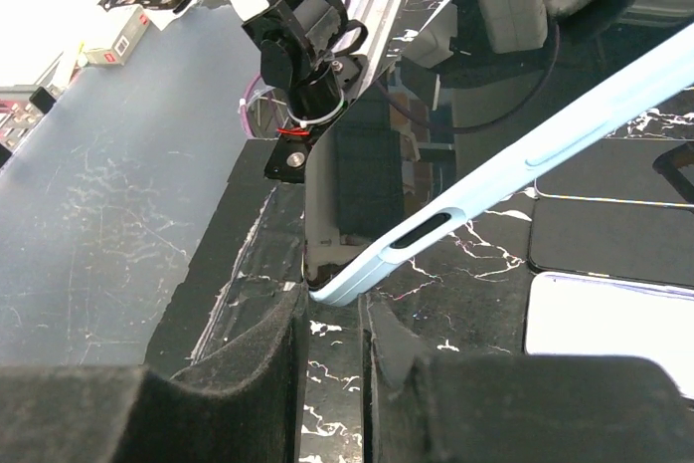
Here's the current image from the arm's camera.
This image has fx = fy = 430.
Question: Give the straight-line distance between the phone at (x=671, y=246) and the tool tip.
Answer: about 0.304 m

